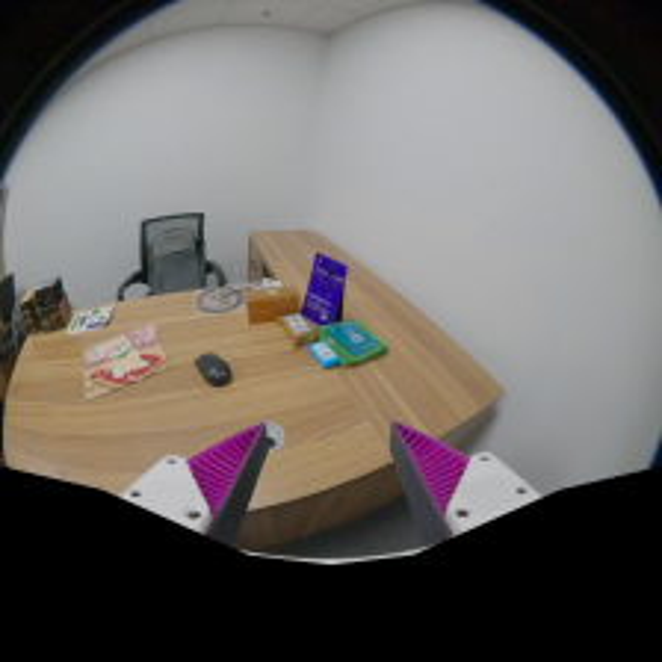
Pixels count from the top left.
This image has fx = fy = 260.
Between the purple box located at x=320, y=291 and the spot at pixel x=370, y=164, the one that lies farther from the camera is the spot at pixel x=370, y=164.
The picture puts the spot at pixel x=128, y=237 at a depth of 53.5 inches.
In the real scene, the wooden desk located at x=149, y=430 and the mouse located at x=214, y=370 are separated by 7.7 inches, point to point.
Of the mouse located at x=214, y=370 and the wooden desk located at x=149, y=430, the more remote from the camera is the mouse.
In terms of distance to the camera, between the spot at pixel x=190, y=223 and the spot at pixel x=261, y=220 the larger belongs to the spot at pixel x=261, y=220.
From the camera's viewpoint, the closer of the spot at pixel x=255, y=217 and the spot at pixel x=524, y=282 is the spot at pixel x=524, y=282.
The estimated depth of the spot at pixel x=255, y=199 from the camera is 66.7 inches.
